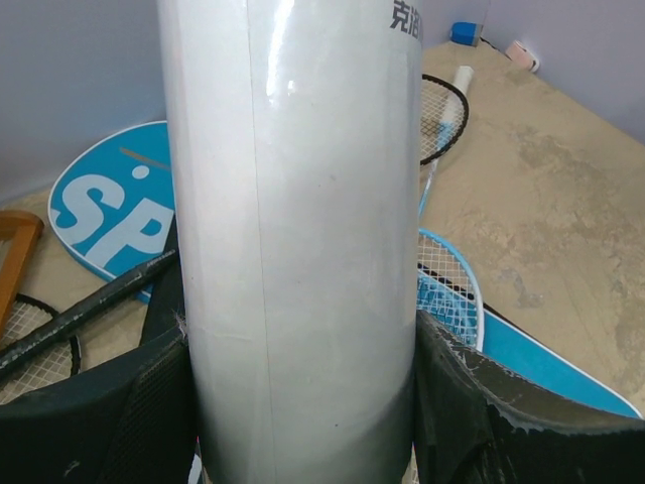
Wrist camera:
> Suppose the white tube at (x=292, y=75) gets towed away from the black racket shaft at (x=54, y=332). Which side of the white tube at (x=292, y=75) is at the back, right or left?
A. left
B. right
A
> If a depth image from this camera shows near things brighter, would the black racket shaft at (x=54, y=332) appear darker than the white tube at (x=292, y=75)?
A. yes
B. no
A
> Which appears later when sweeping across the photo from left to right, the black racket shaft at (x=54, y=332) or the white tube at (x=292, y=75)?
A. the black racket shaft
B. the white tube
B
